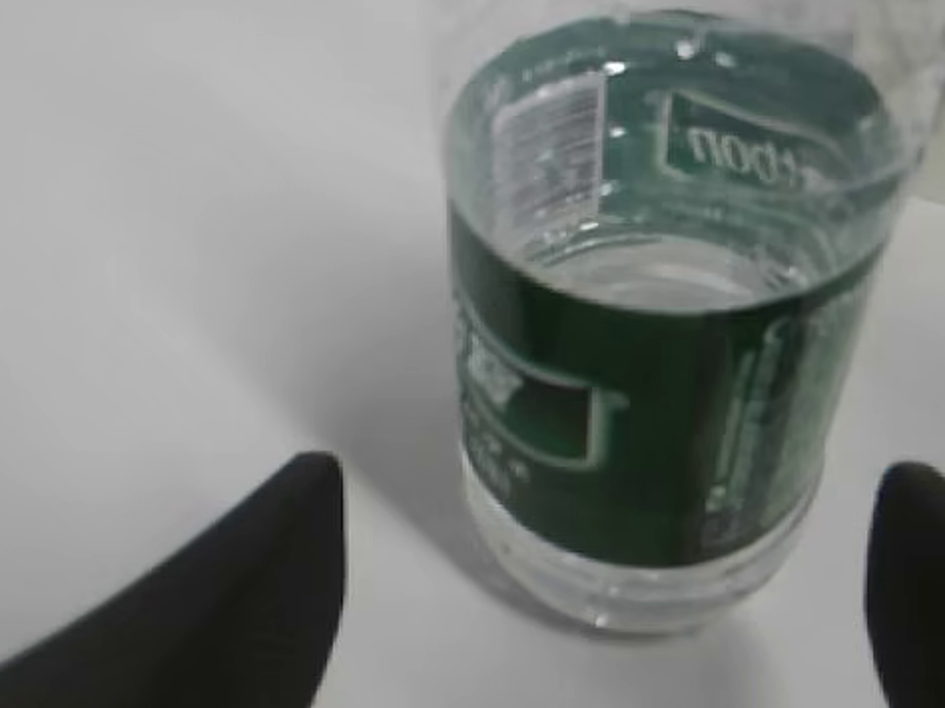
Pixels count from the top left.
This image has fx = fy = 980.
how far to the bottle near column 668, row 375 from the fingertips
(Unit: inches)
Close to 0.8 inches.
